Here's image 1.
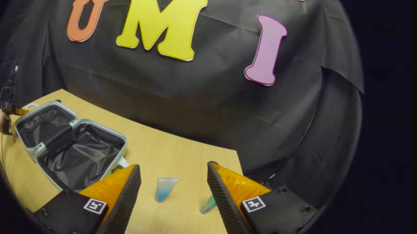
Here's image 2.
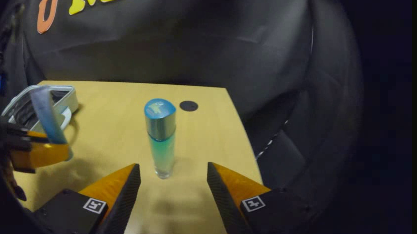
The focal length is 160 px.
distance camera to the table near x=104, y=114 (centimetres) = 41.3
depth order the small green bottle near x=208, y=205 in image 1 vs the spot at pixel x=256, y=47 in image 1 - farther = spot at pixel x=256, y=47 in image 1
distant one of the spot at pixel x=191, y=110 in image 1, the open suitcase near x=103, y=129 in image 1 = spot at pixel x=191, y=110 in image 1
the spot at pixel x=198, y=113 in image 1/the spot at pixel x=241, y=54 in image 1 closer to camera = spot at pixel x=241, y=54 in image 1
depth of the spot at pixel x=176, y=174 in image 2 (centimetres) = 29.7
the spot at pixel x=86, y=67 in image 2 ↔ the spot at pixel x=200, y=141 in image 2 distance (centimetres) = 63.2
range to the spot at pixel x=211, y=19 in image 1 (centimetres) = 54.6
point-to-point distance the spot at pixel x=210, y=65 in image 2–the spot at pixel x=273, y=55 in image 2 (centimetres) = 27.1
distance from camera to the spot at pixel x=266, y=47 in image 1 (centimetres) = 59.2
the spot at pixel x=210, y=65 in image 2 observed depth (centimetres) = 60.4
